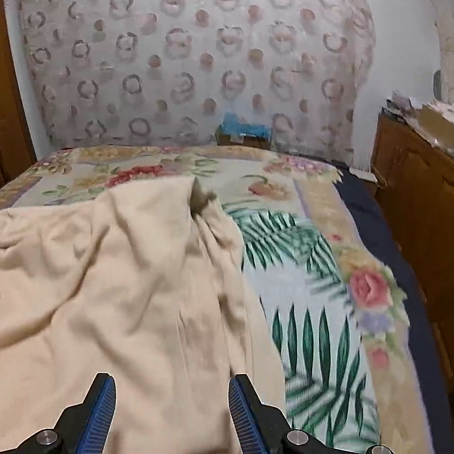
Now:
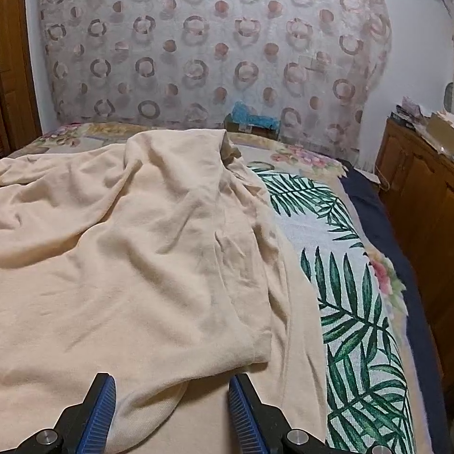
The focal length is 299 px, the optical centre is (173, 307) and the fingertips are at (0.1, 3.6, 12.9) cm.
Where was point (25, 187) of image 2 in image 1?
[2, 254]
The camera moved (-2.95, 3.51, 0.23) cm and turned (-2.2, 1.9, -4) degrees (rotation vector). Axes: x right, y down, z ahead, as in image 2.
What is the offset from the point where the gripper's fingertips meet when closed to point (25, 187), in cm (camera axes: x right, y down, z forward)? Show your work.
In image 1: (2, 254)
Lens distortion: too large to triangulate
Depth by eye ≈ 20.8 cm
Right of the camera ≈ -12.1 cm
Down from the camera ≈ -9.8 cm
From the fingertips = (right, down, depth) - fingertips = (-12.1, -9.8, 20.8) - (0.1, 3.6, 12.9) = (-12.2, -13.4, 7.9) cm
Would the fingertips close on that exact spot? no
